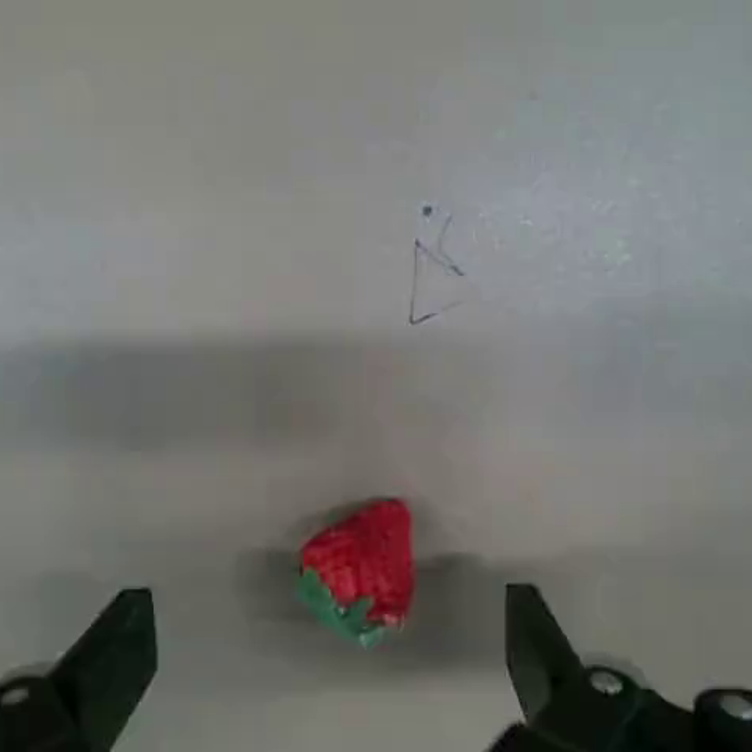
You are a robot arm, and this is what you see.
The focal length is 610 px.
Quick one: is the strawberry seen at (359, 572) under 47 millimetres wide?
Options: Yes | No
Yes
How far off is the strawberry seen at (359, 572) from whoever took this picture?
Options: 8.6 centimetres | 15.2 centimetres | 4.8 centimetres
15.2 centimetres
